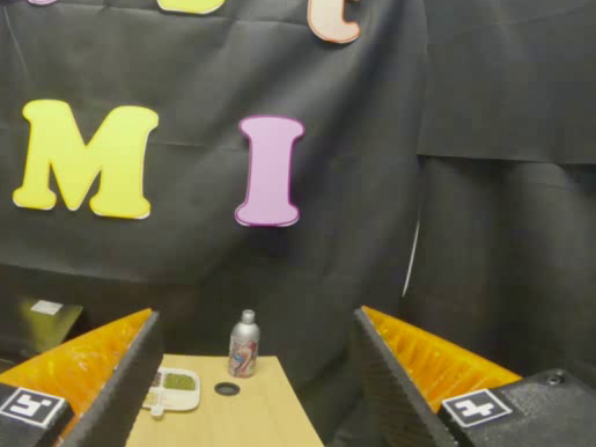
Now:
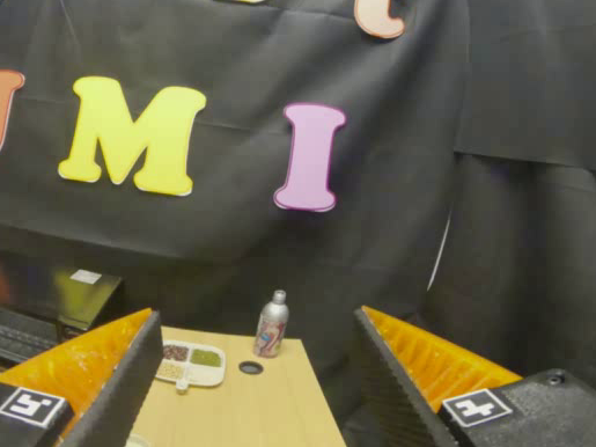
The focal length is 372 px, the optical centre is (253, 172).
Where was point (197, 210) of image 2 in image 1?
[156, 232]
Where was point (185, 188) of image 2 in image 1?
[143, 210]
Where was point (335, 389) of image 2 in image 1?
[321, 401]
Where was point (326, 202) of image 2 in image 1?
[290, 216]
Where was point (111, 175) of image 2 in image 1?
[67, 201]
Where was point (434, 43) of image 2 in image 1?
[391, 45]
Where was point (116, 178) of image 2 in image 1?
[71, 204]
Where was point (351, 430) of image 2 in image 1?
[342, 439]
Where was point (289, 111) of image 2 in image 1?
[245, 125]
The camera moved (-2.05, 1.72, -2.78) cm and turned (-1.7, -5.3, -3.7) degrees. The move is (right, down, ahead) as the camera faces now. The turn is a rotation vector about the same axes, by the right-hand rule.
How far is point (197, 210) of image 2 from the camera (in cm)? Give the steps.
Same point in image 1: (156, 232)
Lens distortion: too large to triangulate
Depth ≈ 88.1 cm
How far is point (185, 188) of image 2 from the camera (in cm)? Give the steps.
Same point in image 1: (143, 210)
Lens distortion: too large to triangulate
Depth ≈ 88.1 cm
